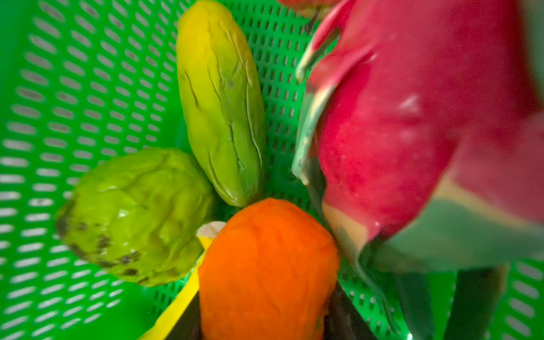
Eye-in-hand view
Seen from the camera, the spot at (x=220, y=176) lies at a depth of 9.8 centimeters.
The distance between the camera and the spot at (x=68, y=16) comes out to 9.4 centimeters.
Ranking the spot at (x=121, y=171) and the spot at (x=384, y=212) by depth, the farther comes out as the spot at (x=121, y=171).
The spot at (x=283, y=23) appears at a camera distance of 15.0 centimeters.
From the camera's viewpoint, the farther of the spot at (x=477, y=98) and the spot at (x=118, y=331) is the spot at (x=118, y=331).
